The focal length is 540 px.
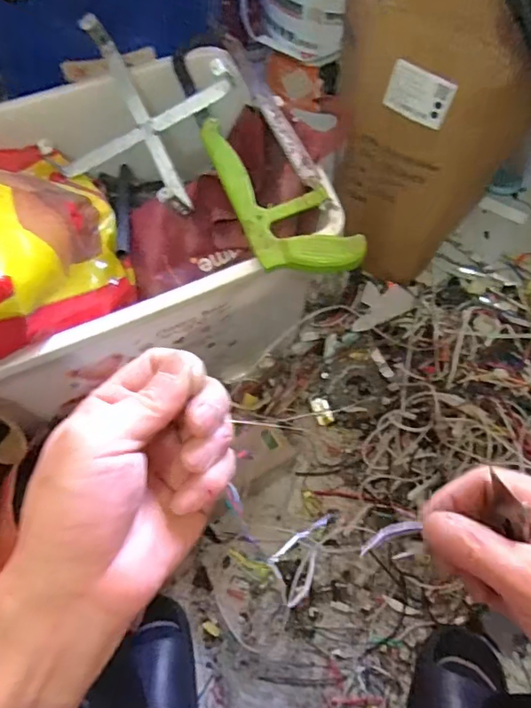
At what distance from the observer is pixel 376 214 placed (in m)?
0.851

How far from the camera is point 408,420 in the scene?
803 millimetres

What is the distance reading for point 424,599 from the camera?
717 millimetres

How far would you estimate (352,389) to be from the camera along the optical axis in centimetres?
87.0

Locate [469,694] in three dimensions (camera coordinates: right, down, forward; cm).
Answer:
(23.6, 39.5, 62.2)

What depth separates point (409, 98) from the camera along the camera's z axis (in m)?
0.683

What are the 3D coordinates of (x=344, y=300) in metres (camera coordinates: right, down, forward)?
(0.132, -0.090, 0.902)

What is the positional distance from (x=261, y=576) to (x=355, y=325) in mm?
406

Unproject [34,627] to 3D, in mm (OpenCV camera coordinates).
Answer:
(-96, 114, 223)

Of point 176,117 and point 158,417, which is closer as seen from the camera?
point 158,417

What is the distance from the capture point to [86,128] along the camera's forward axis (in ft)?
2.369

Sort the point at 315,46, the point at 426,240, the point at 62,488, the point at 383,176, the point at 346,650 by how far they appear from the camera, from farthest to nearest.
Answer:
the point at 315,46, the point at 426,240, the point at 383,176, the point at 346,650, the point at 62,488

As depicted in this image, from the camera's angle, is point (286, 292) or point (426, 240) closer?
point (286, 292)

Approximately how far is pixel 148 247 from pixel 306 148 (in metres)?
0.240

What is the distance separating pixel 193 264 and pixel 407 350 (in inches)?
14.15

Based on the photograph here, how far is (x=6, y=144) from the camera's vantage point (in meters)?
0.682

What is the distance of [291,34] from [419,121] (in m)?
0.475

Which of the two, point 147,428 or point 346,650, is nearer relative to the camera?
point 147,428

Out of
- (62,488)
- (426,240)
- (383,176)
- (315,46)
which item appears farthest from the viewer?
(315,46)

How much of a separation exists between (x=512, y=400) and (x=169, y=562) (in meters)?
0.707

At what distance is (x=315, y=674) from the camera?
0.688 meters

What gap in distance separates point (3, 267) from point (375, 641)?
63.2cm

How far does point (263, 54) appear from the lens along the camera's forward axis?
122.9 centimetres
